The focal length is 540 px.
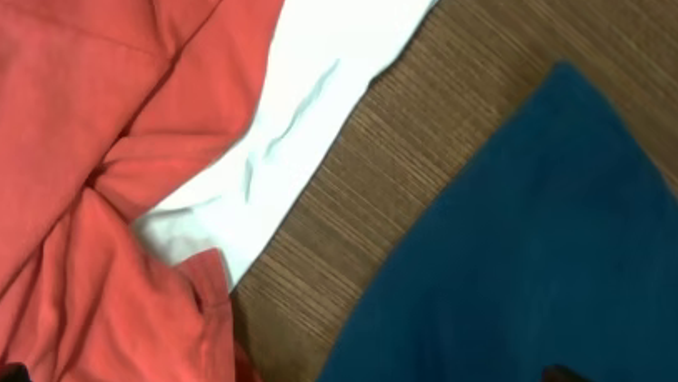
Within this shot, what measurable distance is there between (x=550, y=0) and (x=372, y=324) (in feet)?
0.59

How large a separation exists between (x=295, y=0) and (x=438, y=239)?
12.9 centimetres

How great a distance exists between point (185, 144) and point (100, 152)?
0.115 ft

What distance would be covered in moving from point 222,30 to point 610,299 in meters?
0.23

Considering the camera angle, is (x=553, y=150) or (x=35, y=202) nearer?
(x=35, y=202)

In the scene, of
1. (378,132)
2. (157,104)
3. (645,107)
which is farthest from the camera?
(645,107)

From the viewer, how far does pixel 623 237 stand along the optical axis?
0.28 meters

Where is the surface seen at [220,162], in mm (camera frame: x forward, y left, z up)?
(238, 53, 13)

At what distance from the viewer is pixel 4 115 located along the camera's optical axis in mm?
209

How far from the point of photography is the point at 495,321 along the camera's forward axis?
27.1cm

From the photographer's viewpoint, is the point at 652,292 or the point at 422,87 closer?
the point at 422,87

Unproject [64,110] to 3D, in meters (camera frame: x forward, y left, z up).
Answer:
(0.214, 0.114, 0.033)

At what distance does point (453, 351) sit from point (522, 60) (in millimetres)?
144

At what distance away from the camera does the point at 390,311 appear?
10.28 inches

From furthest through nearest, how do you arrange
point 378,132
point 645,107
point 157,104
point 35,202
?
point 645,107 > point 378,132 > point 157,104 > point 35,202

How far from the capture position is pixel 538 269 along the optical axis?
0.901ft

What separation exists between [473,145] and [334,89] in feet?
0.24

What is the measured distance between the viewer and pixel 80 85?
217 millimetres

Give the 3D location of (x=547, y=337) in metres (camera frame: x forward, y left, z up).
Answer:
(0.275, -0.102, -0.072)

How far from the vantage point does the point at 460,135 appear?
26.8 cm

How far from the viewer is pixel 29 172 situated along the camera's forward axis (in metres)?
0.21

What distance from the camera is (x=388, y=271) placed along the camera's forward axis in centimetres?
26.2

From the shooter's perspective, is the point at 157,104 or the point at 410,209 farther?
the point at 410,209
